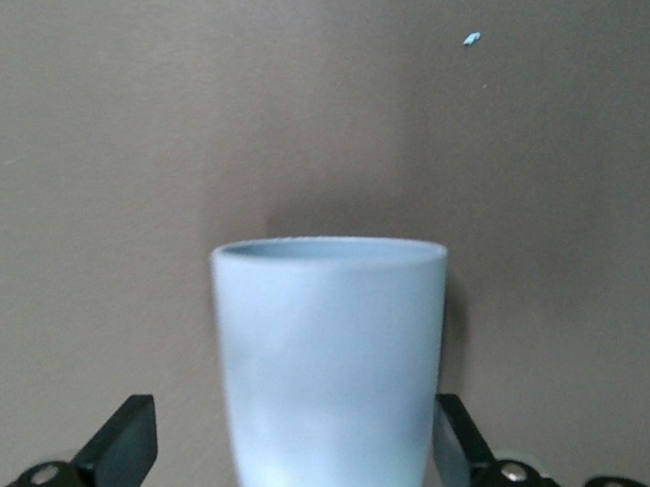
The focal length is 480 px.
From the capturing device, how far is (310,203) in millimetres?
197

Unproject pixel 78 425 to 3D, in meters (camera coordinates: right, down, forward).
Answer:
(-0.105, 0.078, 0.198)

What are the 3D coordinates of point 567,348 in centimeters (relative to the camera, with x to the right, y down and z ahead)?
(9.8, 4.2, 19.1)

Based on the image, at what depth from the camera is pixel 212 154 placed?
19.9 cm

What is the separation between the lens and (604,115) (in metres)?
0.19

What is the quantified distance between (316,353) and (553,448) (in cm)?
12.5

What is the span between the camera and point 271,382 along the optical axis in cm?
13.3

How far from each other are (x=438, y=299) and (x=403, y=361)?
3.1 centimetres

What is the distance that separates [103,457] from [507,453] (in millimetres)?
148

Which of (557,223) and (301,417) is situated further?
(557,223)

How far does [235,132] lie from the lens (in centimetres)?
19.9

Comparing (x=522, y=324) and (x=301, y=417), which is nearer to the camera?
(x=301, y=417)

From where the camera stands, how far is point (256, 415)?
13.8 centimetres

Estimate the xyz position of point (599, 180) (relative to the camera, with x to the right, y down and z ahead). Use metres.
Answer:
(0.111, -0.026, 0.193)

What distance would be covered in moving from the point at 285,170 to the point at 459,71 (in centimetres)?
8.3

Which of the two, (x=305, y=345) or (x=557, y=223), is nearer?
(x=305, y=345)

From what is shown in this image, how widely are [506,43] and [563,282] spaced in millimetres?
101

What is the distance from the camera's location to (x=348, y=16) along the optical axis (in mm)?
198

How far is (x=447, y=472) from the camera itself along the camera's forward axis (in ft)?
0.43

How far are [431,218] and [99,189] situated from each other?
14.1cm

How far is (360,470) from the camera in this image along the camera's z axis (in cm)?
13.4
